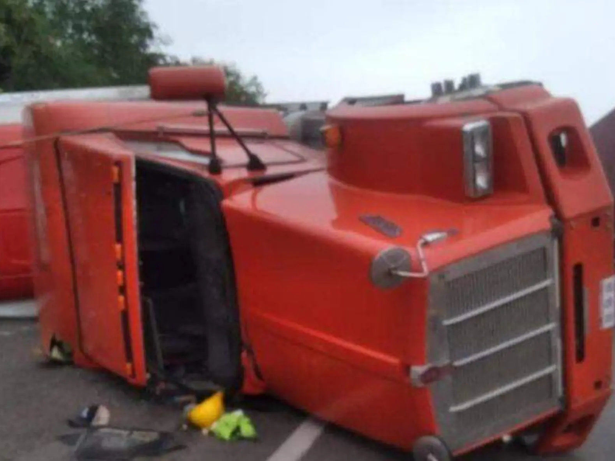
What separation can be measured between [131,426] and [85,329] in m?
0.88

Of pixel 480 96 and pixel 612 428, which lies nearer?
pixel 480 96

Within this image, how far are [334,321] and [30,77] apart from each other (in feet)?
74.1

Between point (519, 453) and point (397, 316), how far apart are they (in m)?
1.46

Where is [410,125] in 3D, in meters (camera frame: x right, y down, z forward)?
(0.49, -0.50, 6.07)

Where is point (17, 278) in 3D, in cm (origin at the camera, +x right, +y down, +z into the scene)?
(-265, 44, 1170)

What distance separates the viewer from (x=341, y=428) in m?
6.63

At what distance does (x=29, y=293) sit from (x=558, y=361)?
7052 mm

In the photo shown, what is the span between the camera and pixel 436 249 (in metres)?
5.42

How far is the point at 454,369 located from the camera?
5.51m

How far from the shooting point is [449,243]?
5474 mm

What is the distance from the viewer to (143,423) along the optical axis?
6.99 m

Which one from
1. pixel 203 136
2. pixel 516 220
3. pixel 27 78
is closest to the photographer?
pixel 516 220

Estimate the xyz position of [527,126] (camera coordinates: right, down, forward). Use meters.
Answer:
(1.01, -0.48, 5.86)

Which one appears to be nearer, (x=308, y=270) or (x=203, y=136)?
(x=308, y=270)

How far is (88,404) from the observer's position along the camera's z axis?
742 cm

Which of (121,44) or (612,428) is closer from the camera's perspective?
(612,428)

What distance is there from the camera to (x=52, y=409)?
7.36 m

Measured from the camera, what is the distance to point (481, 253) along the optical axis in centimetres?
550

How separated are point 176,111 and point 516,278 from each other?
356 centimetres

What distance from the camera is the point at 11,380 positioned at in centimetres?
831

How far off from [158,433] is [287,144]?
252cm

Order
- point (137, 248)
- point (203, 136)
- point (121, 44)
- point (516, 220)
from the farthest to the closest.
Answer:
point (121, 44), point (203, 136), point (137, 248), point (516, 220)
